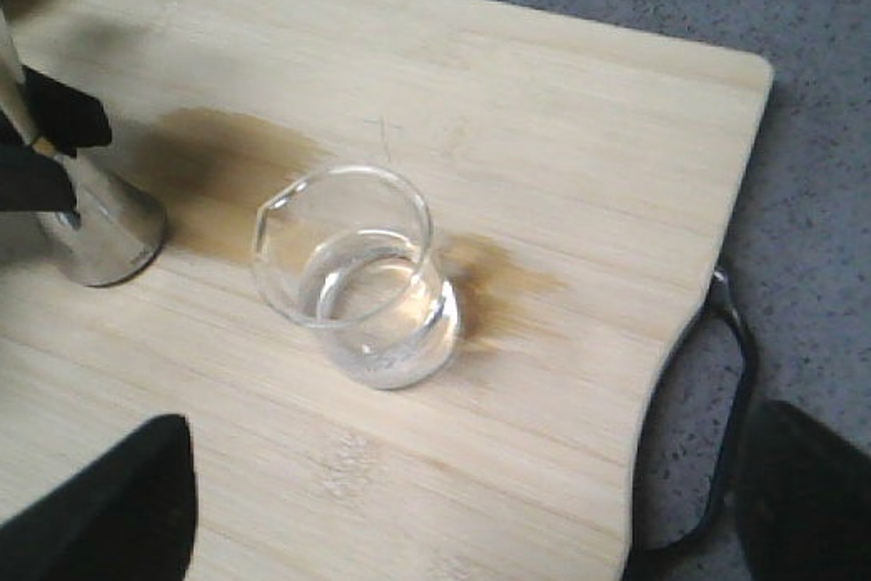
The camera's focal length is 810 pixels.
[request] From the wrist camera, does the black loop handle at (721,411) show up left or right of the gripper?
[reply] Hmm, right.
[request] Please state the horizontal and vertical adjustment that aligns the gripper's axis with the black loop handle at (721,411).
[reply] Move 78 millimetres to the right and 68 millimetres down.
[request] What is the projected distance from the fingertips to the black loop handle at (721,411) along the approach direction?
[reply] The black loop handle at (721,411): 122 millimetres.
